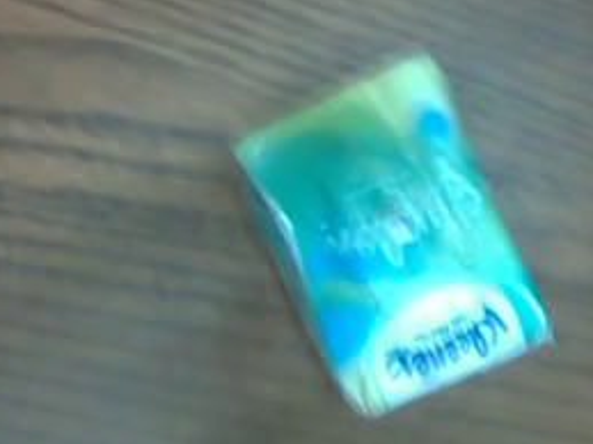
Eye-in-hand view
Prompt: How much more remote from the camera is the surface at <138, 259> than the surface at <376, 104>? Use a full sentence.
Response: With the surface at <376, 104> set to zero depth, the surface at <138, 259> sits at 3.0 cm.

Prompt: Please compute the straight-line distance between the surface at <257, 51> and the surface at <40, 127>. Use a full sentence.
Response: The distance of the surface at <257, 51> from the surface at <40, 127> is about 6.0 cm.

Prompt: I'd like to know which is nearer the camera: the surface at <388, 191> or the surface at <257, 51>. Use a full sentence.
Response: Comparing the surface at <388, 191> and the surface at <257, 51>, the smaller distance from the camera belongs to the surface at <388, 191>.

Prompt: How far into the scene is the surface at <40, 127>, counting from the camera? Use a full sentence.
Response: From where the picture was taken, the surface at <40, 127> is about 20.0 cm away.

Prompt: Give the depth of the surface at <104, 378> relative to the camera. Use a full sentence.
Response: The picture puts the surface at <104, 378> at a depth of 19.8 cm.

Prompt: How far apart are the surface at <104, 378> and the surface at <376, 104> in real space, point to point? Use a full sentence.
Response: From the surface at <104, 378> to the surface at <376, 104> it is 10.1 cm.

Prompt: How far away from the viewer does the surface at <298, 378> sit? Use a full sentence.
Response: The scene depth at the surface at <298, 378> is 19.7 cm.

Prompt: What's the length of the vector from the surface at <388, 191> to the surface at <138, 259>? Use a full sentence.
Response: The distance separating the surface at <388, 191> and the surface at <138, 259> is roughly 7.2 cm.

